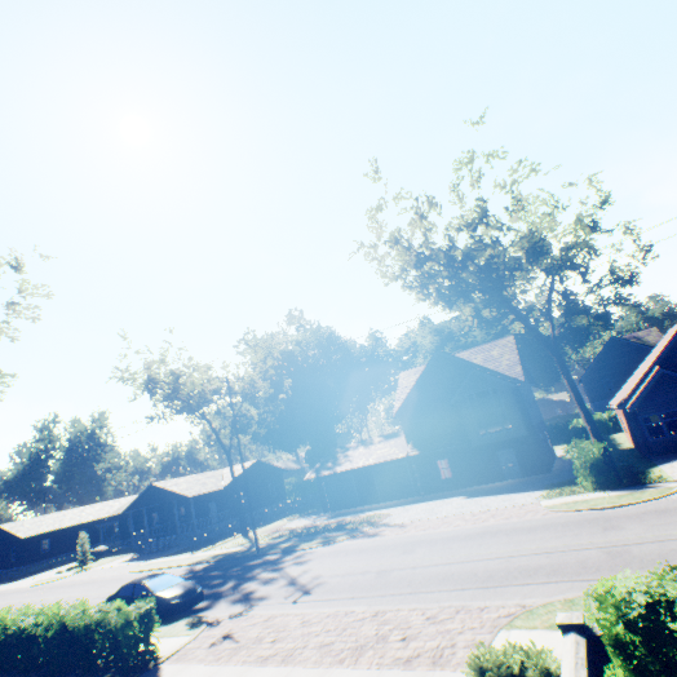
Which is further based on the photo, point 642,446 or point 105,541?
point 105,541

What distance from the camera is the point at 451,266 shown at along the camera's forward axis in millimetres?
23293

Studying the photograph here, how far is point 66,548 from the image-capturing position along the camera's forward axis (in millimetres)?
54792

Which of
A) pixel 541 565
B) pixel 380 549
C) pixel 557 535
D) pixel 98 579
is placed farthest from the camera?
pixel 98 579

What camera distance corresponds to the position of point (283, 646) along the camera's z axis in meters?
11.6

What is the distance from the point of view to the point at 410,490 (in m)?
35.5

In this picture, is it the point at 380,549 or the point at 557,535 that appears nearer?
the point at 557,535

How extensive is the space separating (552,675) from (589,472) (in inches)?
664

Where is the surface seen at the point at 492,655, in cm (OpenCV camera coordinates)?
(290, 601, 781)

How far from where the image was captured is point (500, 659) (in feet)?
24.8

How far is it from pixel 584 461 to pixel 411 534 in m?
9.65

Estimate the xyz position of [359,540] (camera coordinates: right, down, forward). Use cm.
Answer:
(116, 1144, 2315)

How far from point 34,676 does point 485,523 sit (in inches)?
747

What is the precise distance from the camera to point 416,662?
9.23 m

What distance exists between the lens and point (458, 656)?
29.6 ft

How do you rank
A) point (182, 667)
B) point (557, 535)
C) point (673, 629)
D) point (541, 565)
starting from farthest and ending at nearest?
point (557, 535)
point (541, 565)
point (182, 667)
point (673, 629)

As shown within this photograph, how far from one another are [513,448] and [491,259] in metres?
16.4

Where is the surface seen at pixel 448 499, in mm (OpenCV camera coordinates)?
(7889, 11647, 29808)

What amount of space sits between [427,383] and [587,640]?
2877 cm

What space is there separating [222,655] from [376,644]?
4.93 m

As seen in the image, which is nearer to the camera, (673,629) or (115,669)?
(673,629)

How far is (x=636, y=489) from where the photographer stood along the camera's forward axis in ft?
63.9

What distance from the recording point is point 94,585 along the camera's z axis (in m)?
29.6
